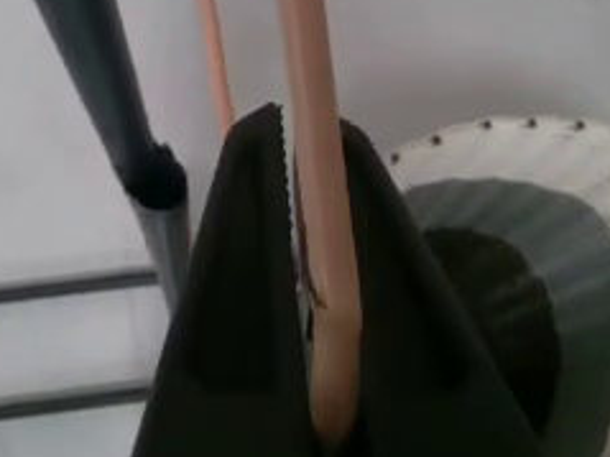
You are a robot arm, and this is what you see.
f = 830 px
Of the spot at (164, 95) and the spot at (603, 322), the lower depth value goes to the spot at (603, 322).
Looking through the camera, the spot at (200, 113) is about 1.108 meters away.
In camera coordinates, the spot at (16, 146) has a depth of 1.076 meters.
The spot at (29, 356) lies at roughly 1.031 meters from the camera.
